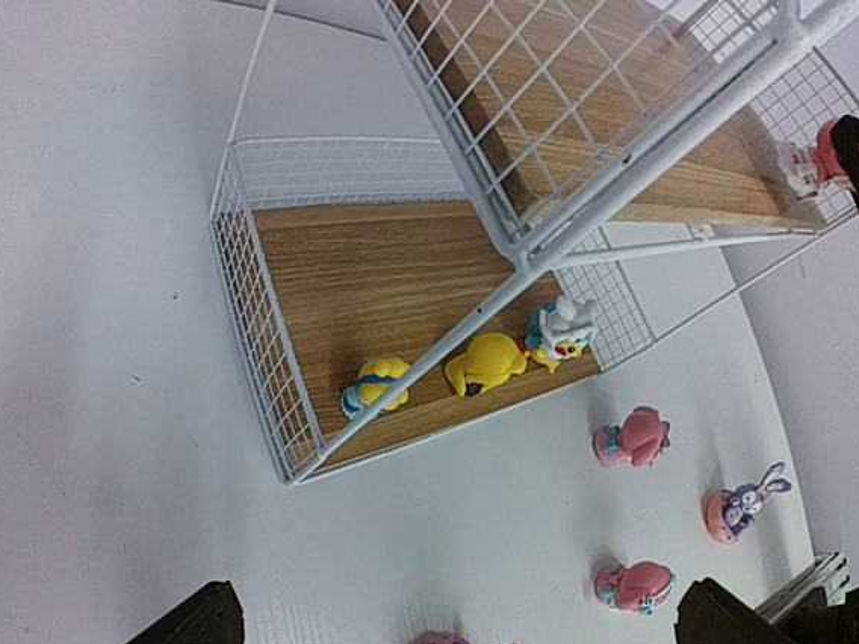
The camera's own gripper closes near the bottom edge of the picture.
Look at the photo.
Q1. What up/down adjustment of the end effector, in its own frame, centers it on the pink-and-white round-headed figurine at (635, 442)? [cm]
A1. 15 down

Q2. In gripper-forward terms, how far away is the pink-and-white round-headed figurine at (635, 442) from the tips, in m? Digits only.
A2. 0.27

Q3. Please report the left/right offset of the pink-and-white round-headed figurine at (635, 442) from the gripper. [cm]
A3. 14 to the right

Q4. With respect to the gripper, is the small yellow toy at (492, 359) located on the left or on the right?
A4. right

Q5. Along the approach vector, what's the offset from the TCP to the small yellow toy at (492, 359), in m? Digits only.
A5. 0.24

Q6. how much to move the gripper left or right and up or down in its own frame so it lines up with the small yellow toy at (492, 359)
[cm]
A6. 2 to the right and 6 down

